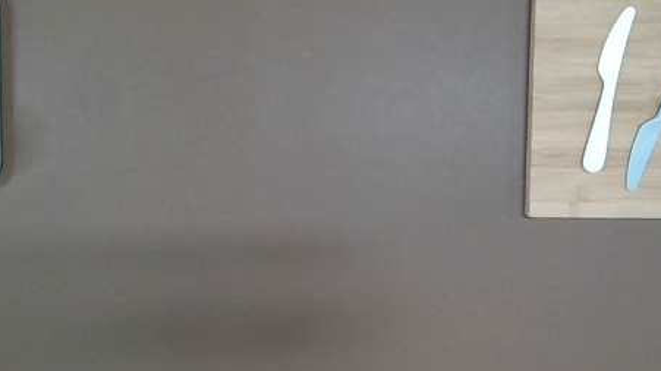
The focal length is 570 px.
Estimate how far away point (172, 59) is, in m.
0.600
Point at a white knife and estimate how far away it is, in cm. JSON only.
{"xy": [611, 57], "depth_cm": 59.0}
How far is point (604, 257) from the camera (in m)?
0.631
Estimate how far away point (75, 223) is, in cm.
61.8
